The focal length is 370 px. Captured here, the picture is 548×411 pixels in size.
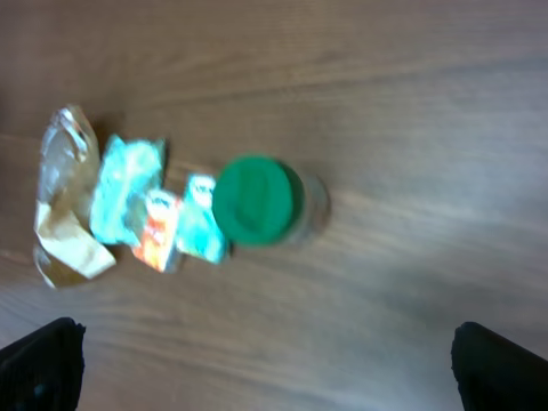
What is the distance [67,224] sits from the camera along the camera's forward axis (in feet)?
1.35

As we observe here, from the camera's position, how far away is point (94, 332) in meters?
0.44

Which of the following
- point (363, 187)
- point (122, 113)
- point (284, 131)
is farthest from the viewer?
point (122, 113)

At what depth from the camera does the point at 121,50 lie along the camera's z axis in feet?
1.49

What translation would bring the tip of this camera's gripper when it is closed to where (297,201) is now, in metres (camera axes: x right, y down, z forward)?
(0.016, -0.037, 0.159)

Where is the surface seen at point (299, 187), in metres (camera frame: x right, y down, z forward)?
(0.018, -0.013, 0.263)

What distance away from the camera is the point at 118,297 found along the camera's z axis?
42.8 centimetres

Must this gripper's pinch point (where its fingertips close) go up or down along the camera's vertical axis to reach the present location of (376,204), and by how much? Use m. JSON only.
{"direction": "up", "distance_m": 0.035}

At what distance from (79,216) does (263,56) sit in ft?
0.91

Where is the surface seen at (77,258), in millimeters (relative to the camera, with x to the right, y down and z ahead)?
(-215, 58, 405)

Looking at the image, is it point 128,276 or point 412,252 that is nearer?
point 412,252

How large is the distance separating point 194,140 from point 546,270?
12.84 inches

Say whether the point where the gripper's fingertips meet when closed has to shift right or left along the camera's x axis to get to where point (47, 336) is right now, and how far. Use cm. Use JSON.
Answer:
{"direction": "left", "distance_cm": 4.9}

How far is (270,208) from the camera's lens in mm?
255

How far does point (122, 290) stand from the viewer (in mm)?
426

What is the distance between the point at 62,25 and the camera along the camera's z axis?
511 millimetres

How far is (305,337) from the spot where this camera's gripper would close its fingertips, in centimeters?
24.6

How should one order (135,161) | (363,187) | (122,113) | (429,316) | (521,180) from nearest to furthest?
1. (521,180)
2. (429,316)
3. (363,187)
4. (135,161)
5. (122,113)

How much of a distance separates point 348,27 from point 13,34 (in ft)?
1.75

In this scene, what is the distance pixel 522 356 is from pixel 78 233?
419mm

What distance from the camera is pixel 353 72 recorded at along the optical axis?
321 mm

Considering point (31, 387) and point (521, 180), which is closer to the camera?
point (31, 387)

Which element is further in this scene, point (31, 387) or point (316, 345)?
point (316, 345)

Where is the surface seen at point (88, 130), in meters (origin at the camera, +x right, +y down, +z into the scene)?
(-0.206, -0.083, 0.410)

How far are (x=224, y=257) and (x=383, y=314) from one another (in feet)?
0.52

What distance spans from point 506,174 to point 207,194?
0.808ft

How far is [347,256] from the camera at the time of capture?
1.027 feet
